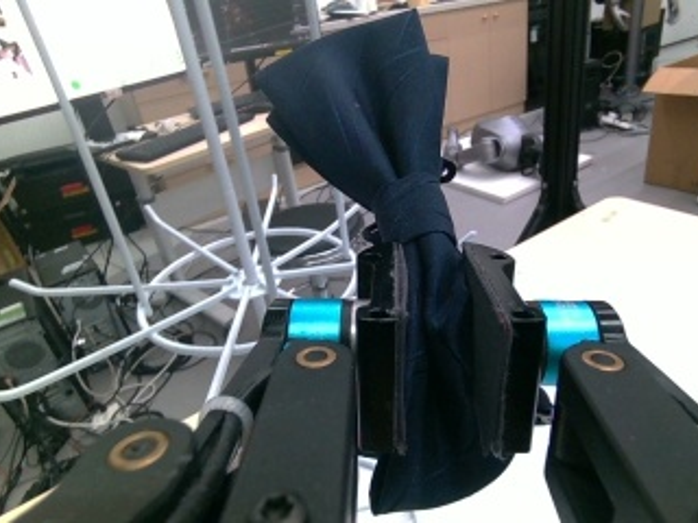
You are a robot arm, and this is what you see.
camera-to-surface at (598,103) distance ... 3.2 metres
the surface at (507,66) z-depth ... 3.2 metres
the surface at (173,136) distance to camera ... 1.4 metres
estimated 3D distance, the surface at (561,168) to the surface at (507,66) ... 2.1 metres
